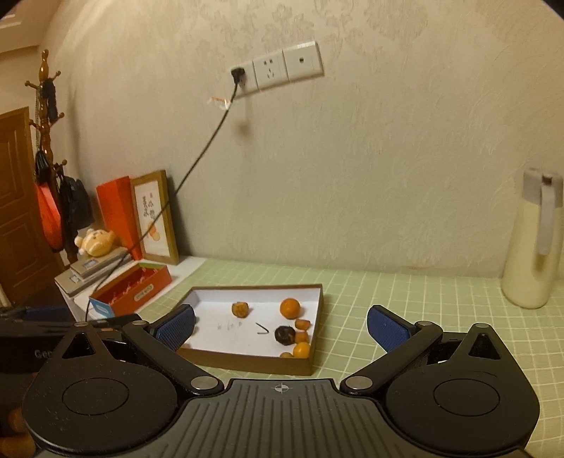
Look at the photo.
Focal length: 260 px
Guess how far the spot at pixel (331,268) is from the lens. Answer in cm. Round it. About 71 centimetres
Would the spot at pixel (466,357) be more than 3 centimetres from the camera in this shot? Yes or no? Yes
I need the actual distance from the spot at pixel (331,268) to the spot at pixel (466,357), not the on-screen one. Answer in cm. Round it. About 66 centimetres
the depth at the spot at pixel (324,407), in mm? About 49 millimetres
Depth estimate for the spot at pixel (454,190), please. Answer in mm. About 476 millimetres
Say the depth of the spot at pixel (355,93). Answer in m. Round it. About 0.49 metres
